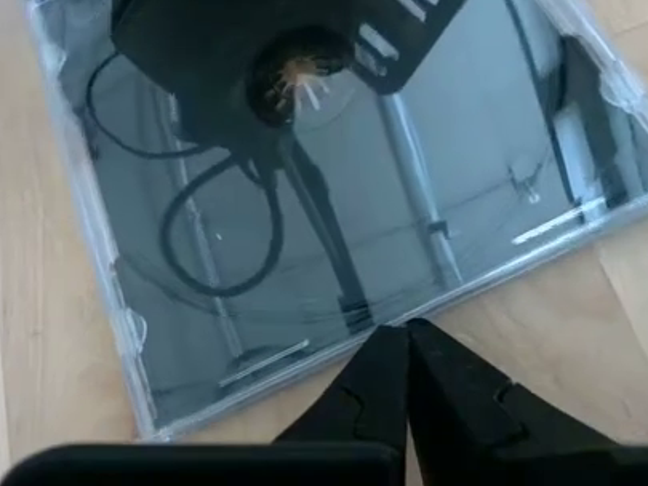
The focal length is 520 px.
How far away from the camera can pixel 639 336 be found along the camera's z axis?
101 millimetres

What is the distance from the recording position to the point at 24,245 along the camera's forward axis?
0.144 m

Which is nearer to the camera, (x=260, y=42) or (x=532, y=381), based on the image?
(x=532, y=381)

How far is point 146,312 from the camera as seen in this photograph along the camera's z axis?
5.03 inches

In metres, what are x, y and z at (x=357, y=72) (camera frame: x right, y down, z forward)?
(0.009, -0.043, 0.132)

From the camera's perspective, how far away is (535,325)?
106 millimetres

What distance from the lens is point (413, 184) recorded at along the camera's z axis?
119mm

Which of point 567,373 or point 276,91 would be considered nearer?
point 567,373

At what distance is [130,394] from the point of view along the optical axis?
12.3cm

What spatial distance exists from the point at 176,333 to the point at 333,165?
0.055 m

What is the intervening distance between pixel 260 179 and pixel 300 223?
1.6 centimetres

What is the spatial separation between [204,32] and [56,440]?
0.113m

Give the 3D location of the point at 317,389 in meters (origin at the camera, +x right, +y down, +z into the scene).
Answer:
(-0.001, 0.032, 0.114)

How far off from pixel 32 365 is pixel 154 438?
0.129ft

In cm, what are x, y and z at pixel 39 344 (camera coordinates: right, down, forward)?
(-7.2, 2.6, 13.4)

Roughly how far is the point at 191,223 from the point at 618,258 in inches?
3.89

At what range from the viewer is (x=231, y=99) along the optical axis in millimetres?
139

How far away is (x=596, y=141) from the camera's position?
0.368 feet

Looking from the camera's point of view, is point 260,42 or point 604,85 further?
point 260,42

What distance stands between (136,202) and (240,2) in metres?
0.063

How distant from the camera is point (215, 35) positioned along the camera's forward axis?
0.480 ft
